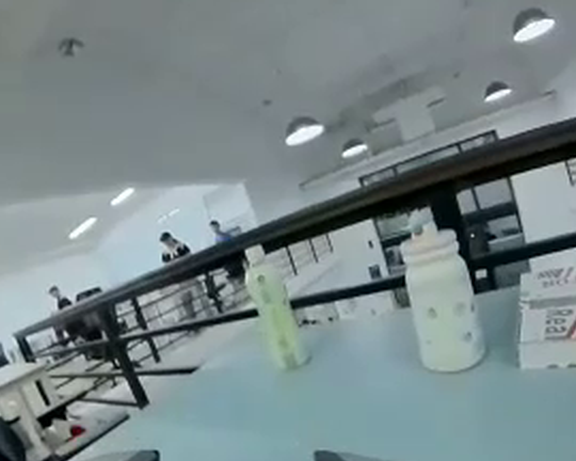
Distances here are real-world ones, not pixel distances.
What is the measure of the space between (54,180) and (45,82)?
108.2 centimetres

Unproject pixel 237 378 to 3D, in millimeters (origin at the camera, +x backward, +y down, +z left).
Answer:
(-538, 269, 87)

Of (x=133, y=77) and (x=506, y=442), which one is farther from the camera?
(x=133, y=77)

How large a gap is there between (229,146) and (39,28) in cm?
337.1

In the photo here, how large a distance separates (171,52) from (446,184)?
3.979 metres

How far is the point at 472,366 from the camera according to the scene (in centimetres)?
34.9

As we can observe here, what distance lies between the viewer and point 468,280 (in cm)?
35.9

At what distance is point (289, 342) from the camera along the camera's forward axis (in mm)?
510

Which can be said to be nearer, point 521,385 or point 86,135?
point 521,385

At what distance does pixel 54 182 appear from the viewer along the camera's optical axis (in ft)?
9.132

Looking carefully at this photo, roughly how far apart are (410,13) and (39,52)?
15.191 ft

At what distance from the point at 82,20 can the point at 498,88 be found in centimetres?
661.1

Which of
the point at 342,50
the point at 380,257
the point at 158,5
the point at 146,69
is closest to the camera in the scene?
the point at 158,5

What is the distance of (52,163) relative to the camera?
9.103 feet

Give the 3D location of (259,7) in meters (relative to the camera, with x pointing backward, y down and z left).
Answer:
(-3.478, -2.597, 0.247)

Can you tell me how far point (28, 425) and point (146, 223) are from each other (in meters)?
4.460

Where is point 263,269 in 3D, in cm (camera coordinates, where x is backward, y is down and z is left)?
(-51.8, 6.3, 3.9)

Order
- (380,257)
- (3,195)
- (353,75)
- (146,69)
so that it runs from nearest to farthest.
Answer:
(3,195) < (146,69) < (353,75) < (380,257)

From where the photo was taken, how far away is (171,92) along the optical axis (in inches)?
168.42

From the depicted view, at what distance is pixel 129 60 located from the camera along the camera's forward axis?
3.398 m

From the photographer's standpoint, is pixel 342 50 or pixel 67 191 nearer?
pixel 67 191

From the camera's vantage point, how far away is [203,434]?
0.373 metres

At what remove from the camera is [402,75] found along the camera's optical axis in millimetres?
6241
